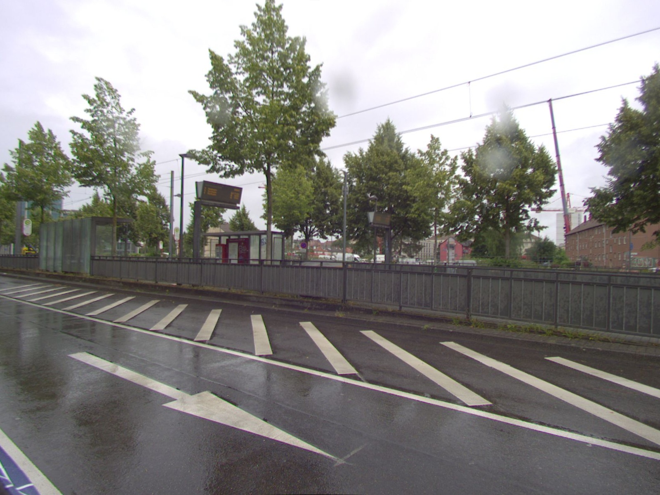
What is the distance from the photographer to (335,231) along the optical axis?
4032cm

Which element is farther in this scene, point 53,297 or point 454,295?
point 53,297

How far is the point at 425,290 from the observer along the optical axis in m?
8.19

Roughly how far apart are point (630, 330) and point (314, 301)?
6093mm

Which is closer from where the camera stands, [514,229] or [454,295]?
[454,295]

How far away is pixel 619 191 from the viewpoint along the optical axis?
25.8 meters

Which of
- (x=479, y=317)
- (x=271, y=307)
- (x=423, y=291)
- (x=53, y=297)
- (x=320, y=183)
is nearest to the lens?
(x=479, y=317)

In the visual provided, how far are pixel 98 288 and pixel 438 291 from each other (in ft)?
45.9

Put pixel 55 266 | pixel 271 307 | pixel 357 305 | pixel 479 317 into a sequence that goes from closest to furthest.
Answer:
1. pixel 479 317
2. pixel 357 305
3. pixel 271 307
4. pixel 55 266

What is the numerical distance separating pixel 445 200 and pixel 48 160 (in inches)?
901

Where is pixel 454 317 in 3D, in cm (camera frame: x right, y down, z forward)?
(233, 127, 779)

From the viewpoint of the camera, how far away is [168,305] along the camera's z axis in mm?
11988

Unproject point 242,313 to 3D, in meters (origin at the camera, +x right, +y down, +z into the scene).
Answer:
(-2.22, 1.63, 10.36)

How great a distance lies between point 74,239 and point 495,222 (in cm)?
2747

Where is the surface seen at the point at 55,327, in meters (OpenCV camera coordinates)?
(-5.62, 1.60, 8.25)

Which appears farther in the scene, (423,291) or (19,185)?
(19,185)

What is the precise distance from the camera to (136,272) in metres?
15.5

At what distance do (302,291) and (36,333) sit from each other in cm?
555

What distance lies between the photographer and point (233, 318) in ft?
38.5

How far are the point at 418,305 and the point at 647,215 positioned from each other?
23.4m

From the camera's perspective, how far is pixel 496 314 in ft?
24.0

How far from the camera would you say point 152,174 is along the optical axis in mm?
18120

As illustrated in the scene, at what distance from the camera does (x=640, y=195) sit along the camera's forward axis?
24.7 m
